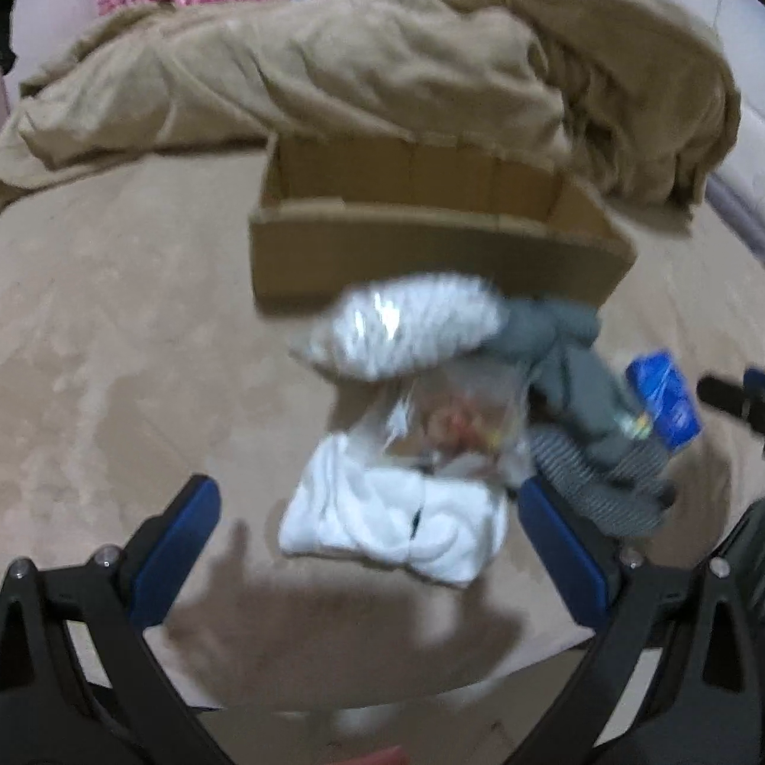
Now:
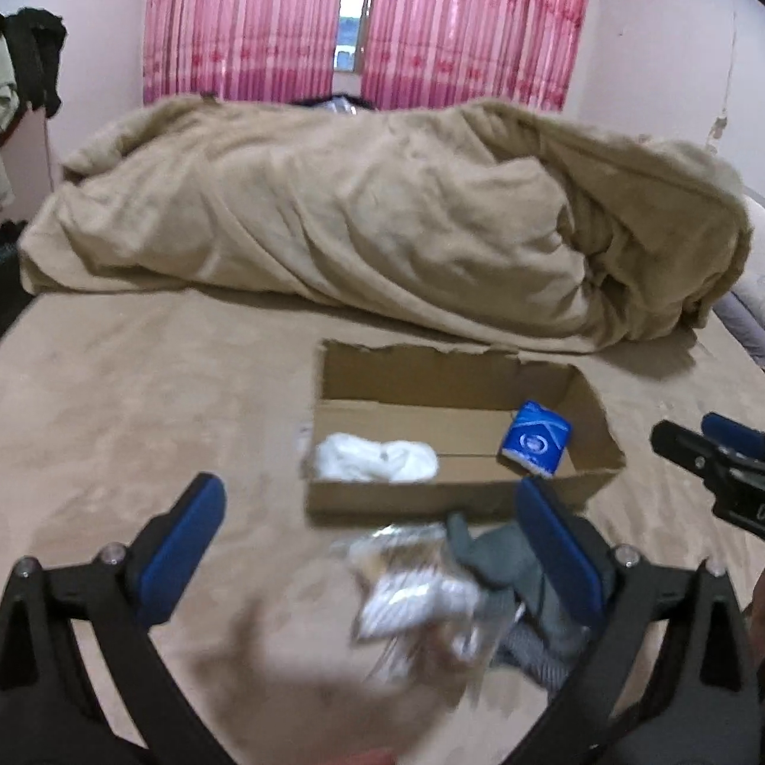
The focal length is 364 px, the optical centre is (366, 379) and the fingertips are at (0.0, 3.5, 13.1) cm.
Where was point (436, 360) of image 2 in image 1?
[405, 152]
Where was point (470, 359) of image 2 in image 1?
[443, 153]
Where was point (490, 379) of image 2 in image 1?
[470, 178]
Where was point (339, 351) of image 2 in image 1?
[293, 142]
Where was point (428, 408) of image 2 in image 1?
[403, 211]
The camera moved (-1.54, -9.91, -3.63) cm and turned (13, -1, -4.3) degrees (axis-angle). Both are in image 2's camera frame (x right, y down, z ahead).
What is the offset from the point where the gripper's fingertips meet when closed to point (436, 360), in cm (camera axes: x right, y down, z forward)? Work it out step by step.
Match in image 1: (405, 152)
Lens distortion: too large to triangulate
Depth by eye ≈ 30.8 cm
Right of the camera = (x - centre x) · depth / focal length = (436 - 366) · 30.8 / 364 = 5.9 cm
Down from the camera = (y - centre y) · depth / focal length = (360 - 379) · 30.8 / 364 = -1.6 cm
From the fingertips = (right, down, depth) - fingertips = (5.9, -1.6, 30.8) - (0.0, 3.5, 13.1) = (5.9, -5.1, 17.7) cm
Would the fingertips close on that exact spot? no
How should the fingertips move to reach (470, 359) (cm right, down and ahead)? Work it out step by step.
Match in image 1: (443, 153)
Lens distortion: too large to triangulate
Depth by eye ≈ 30.9 cm
Right of the camera ≈ 9.0 cm
Down from the camera ≈ -1.8 cm
From the fingertips = (right, down, depth) - fingertips = (9.0, -1.8, 30.9) - (0.0, 3.5, 13.1) = (9.0, -5.3, 17.8) cm
Would the fingertips close on that exact spot? no
